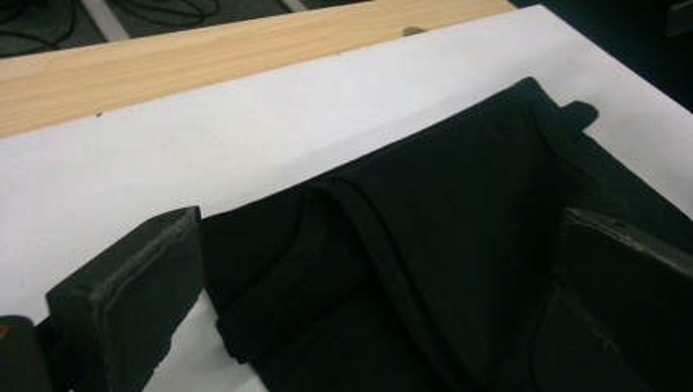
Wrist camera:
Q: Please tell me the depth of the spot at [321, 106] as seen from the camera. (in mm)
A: 283
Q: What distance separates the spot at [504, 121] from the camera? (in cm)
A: 29.7
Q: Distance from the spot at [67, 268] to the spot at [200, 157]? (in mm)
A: 92
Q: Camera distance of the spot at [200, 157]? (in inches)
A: 9.0
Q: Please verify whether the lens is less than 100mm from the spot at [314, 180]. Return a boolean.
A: False
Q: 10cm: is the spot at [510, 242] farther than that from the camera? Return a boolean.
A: True
